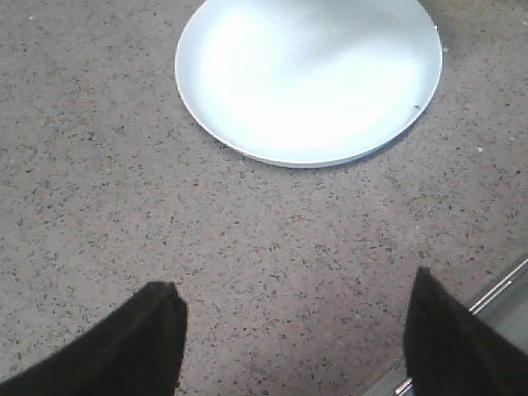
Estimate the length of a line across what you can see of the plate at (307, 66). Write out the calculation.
Actual size ≈ 18.1 cm
Edges: (178, 46), (436, 86)
Size in pixels = √((436 - 178)² + (86 - 46)²) = 261 px
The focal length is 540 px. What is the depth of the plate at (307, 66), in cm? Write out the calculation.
Distance = focal length × actual size / size in pixels = 540 × 18.1 / 261 = 37.4 cm
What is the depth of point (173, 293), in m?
0.11
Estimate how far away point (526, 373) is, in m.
0.08
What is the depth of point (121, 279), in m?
0.32
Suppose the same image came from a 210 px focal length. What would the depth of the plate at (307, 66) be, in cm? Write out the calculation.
Distance = focal length × actual size / size in pixels = 210 × 18.1 / 261 = 14.6 cm
